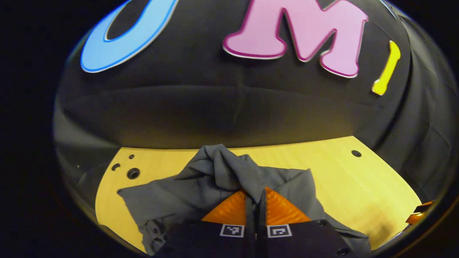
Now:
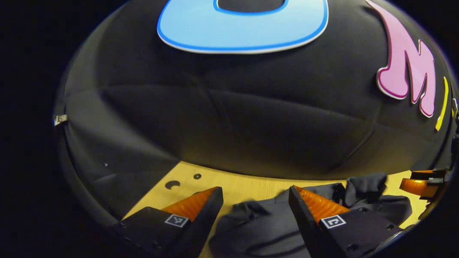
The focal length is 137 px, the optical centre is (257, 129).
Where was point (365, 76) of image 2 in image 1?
[212, 47]
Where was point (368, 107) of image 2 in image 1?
[224, 73]
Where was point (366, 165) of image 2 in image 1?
[266, 130]
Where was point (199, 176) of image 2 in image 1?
[132, 156]
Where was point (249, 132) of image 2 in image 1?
[140, 114]
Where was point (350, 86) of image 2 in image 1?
[193, 60]
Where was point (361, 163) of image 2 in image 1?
[256, 128]
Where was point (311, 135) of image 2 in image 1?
[180, 108]
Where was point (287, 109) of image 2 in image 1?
[153, 92]
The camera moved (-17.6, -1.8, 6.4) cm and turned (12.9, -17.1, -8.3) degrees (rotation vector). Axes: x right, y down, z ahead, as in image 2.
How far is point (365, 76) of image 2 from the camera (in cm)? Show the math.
Same point in image 1: (212, 47)
Lens distortion: too large to triangulate
Depth by eye: about 15.8 cm
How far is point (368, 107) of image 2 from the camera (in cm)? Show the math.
Same point in image 1: (224, 73)
Lens distortion: too large to triangulate
Depth by eye: about 18.7 cm
